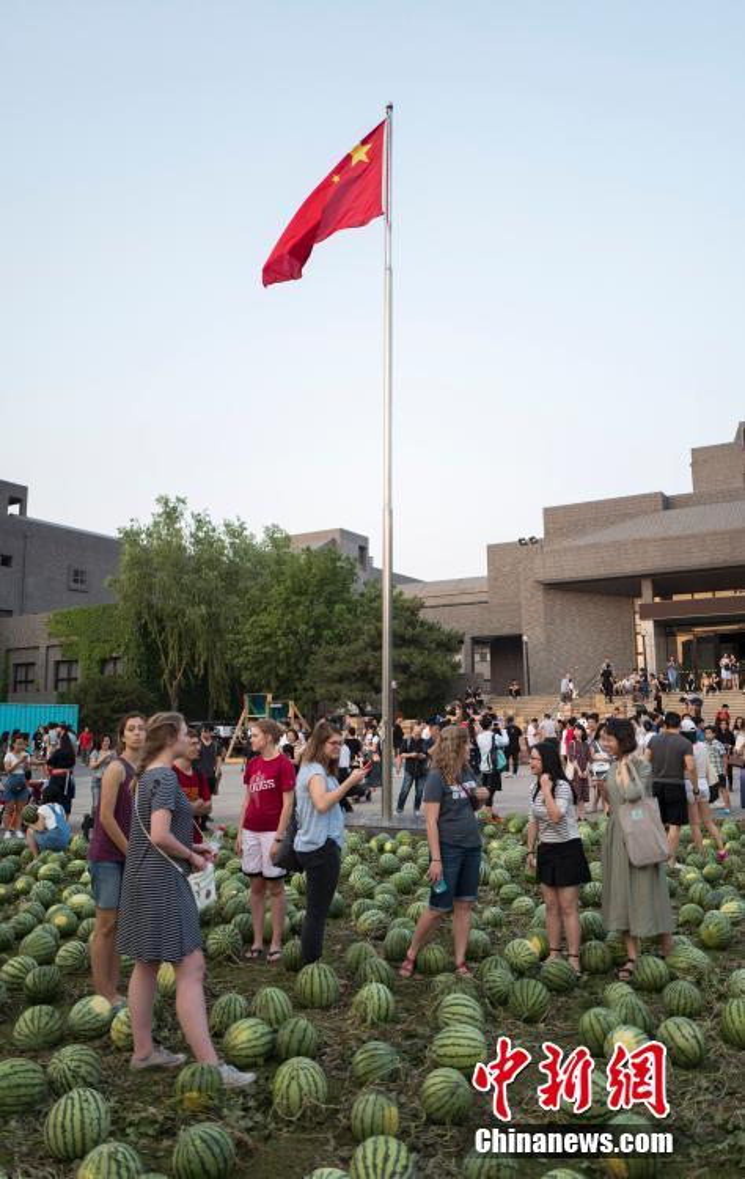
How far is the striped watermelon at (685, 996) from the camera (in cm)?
596.5
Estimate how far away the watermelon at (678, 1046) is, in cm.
518.0
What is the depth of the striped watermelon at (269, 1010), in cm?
565.2
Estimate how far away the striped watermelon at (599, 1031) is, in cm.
528.5
